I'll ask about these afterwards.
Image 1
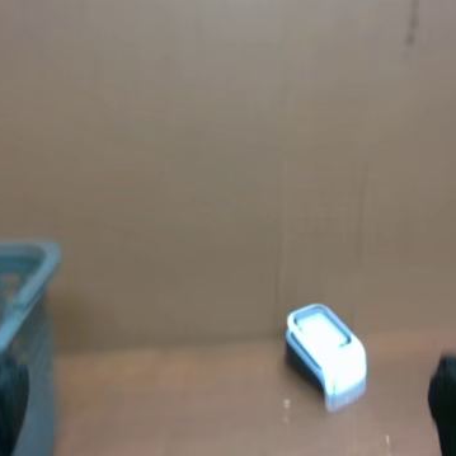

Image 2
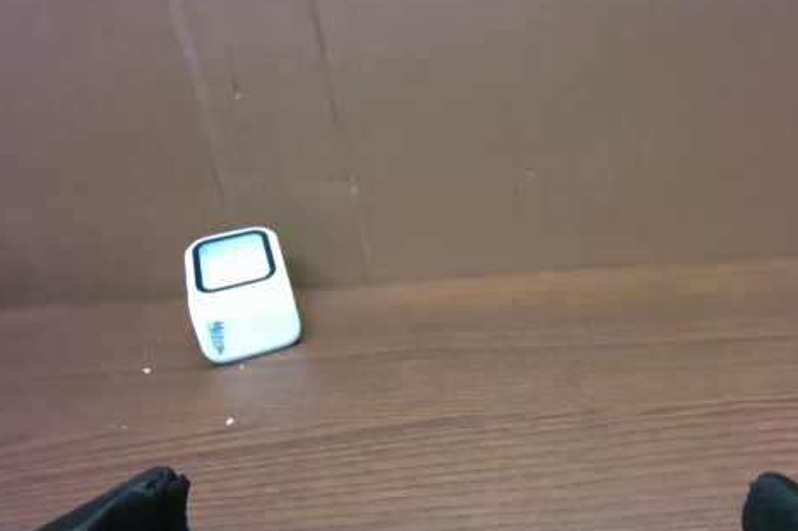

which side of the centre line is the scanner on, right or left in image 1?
right
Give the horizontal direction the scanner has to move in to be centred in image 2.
right
